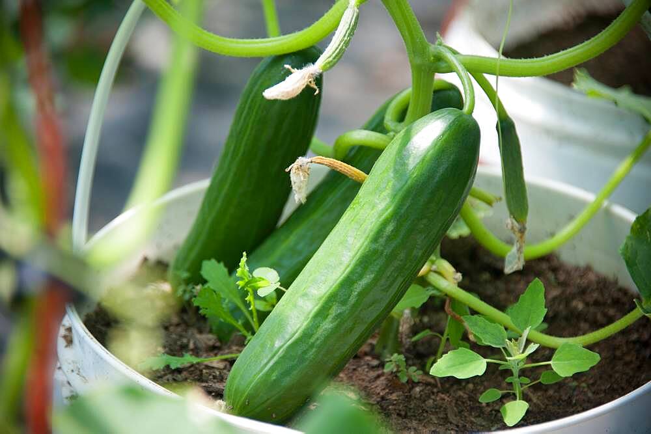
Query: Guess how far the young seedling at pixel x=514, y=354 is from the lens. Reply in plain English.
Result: Maybe 0.535 meters.
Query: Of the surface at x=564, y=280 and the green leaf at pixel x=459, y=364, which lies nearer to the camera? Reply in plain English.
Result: Should be the green leaf at pixel x=459, y=364.
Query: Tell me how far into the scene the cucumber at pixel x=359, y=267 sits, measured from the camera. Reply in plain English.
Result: 0.509 meters from the camera.
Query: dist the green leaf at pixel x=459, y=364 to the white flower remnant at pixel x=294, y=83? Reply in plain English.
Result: It comes to 0.136 meters.
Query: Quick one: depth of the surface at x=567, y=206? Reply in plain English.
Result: I'd estimate 0.679 meters.
